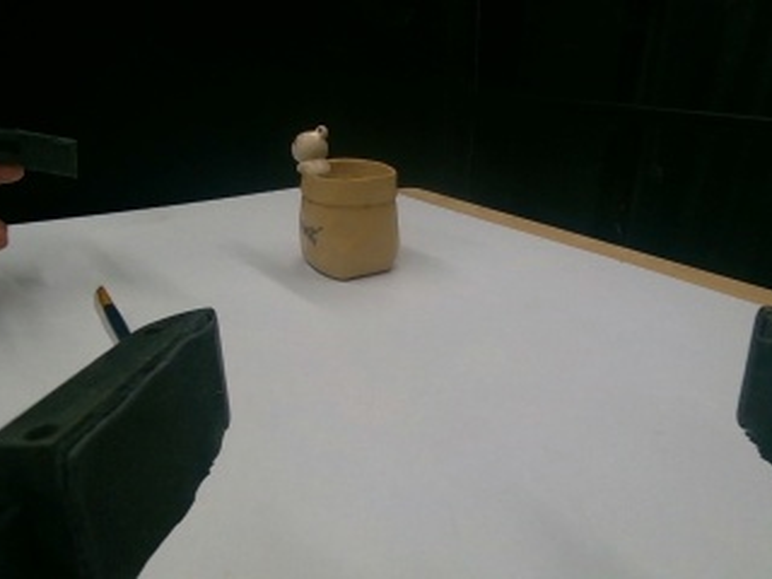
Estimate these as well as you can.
<question>Check whether the width of the cup is under 4 centimetres.</question>
<answer>No</answer>
<question>For this image, determine the depth of the cup. Measure in cm. Number only.</question>
<answer>37.4</answer>
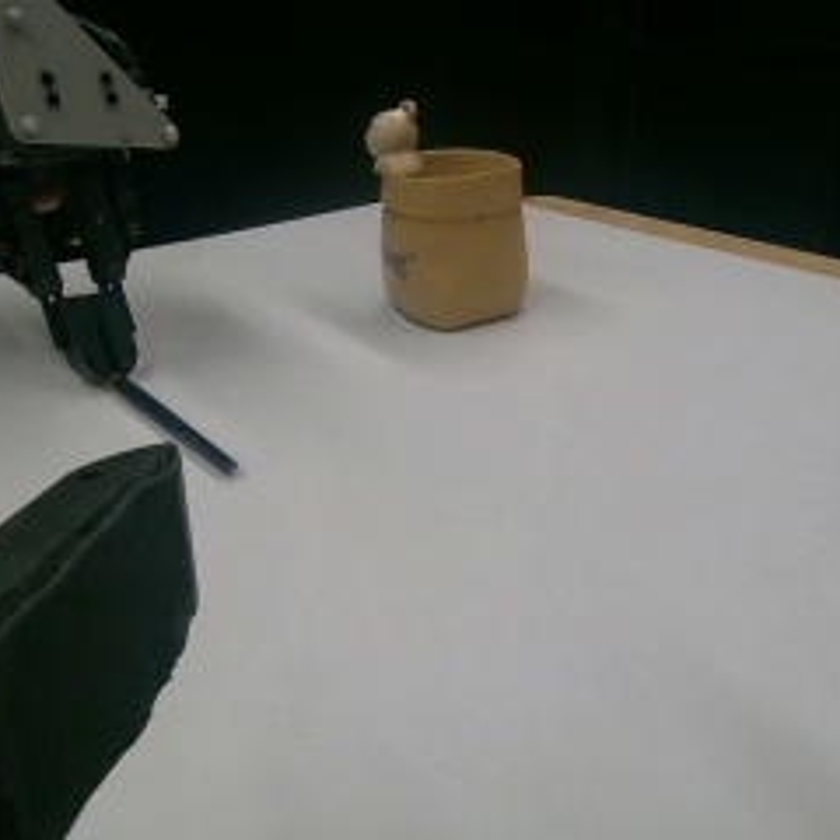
<question>For this image, determine the depth of the cup. Measure in cm. Number only.</question>
<answer>36.0</answer>
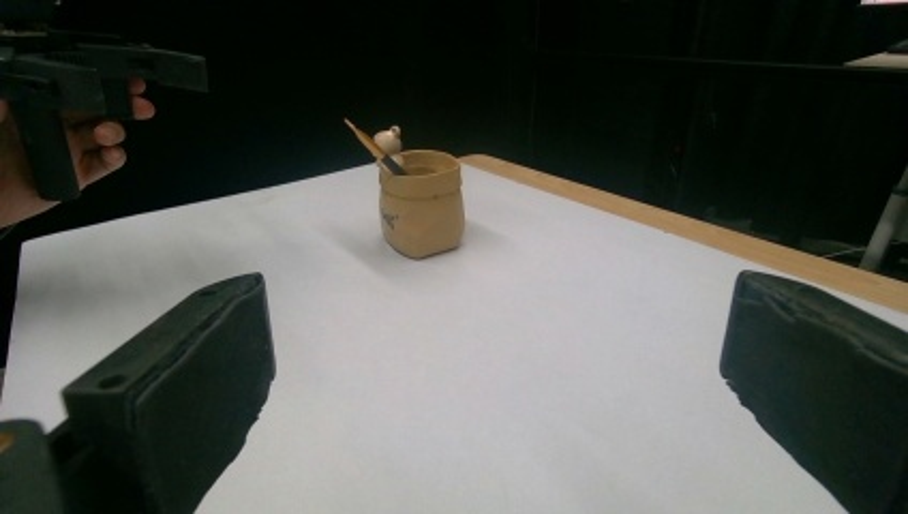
<question>For this image, determine the depth of the cup. Measure in cm. Number only.</question>
<answer>38.7</answer>
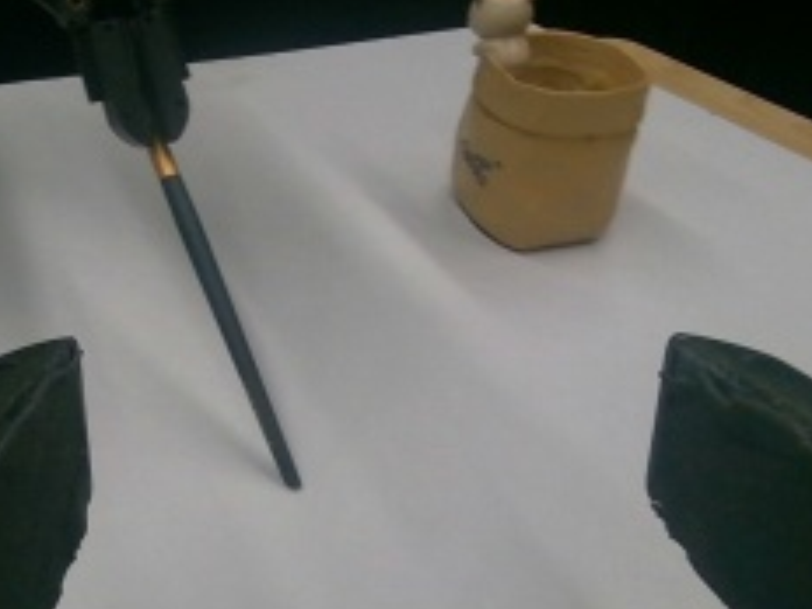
<question>For this image, determine the depth of the tan sack-shaped pot. Measure in cm. Number only.</question>
<answer>30.6</answer>
